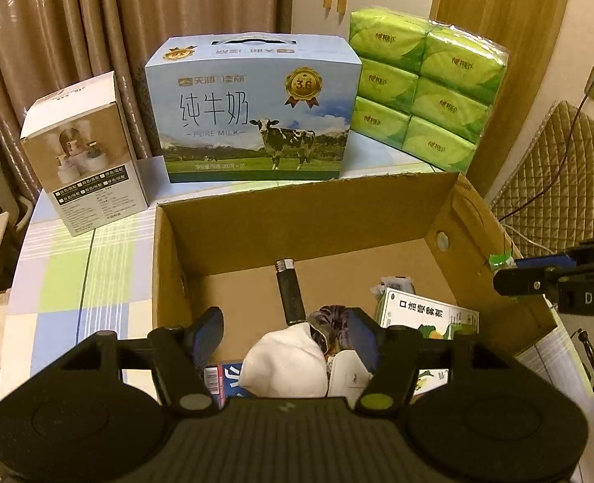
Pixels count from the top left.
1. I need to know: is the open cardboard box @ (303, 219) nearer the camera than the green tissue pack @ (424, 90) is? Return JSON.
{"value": true}
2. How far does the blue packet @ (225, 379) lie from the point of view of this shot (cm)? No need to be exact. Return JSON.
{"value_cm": 26}
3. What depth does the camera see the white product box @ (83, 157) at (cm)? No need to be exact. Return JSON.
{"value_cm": 30}
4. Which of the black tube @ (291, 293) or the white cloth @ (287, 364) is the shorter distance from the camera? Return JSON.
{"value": "white cloth"}
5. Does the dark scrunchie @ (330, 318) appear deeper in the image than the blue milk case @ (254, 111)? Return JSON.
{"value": false}
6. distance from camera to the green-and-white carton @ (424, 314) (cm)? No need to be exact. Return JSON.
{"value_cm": 29}
